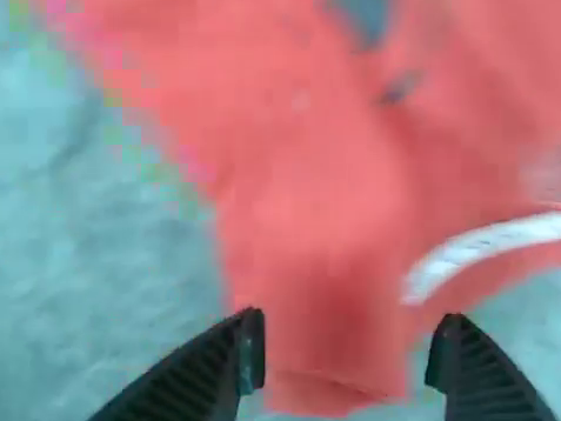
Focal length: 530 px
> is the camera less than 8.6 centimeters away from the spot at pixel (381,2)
Nope.
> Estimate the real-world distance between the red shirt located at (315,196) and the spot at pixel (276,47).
Roughly 5.0 centimeters.
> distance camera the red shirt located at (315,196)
Roughly 17.9 centimeters.
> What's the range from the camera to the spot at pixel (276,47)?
Roughly 17.1 centimeters.
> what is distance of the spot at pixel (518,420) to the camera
Roughly 8.8 centimeters.
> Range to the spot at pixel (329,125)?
Roughly 17.7 centimeters.
